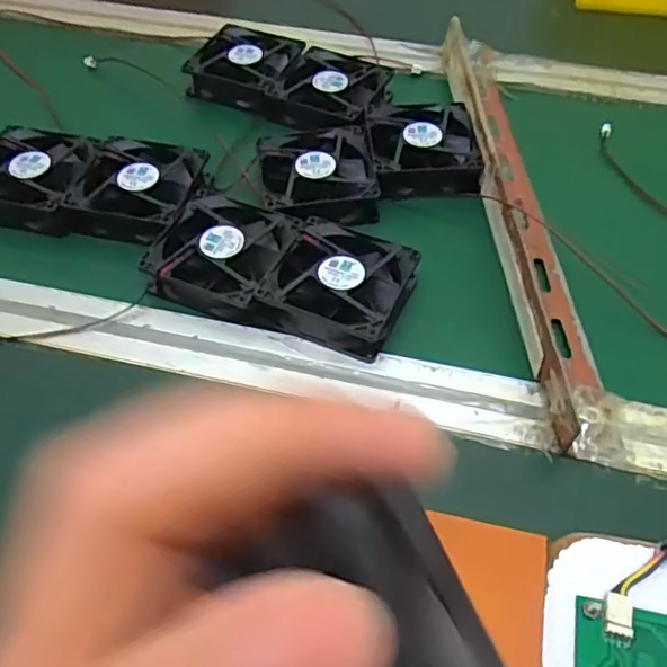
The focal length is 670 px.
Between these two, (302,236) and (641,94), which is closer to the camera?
(302,236)

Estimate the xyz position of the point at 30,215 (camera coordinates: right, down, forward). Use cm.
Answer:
(-20.7, -8.1, 45.6)

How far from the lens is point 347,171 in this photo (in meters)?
0.48

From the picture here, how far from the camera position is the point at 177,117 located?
0.55 meters

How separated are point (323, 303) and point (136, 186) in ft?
0.54

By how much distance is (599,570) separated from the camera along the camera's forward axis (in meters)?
0.30

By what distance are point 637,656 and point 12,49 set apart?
2.146ft

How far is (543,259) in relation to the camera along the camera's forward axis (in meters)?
0.44

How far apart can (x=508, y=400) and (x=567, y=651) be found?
13.8cm

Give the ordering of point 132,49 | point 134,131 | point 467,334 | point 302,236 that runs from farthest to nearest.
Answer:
point 132,49 > point 134,131 > point 467,334 > point 302,236

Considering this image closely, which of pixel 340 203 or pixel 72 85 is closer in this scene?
pixel 340 203

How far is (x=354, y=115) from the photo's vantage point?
0.51 metres

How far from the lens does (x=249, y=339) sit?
0.41m

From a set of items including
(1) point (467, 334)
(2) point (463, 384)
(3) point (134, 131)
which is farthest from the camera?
(3) point (134, 131)

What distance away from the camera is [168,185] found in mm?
467

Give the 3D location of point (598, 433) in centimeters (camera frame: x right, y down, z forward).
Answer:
(14.3, 5.4, 36.0)

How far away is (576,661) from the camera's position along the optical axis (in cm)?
28.3

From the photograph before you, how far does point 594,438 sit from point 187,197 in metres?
0.30

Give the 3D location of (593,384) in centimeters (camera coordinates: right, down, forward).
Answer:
(15.0, 3.0, 38.3)

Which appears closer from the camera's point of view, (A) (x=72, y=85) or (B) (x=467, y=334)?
(B) (x=467, y=334)

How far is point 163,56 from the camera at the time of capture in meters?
0.59

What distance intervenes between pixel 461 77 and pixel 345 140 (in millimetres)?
120

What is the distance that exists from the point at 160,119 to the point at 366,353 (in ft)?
0.94
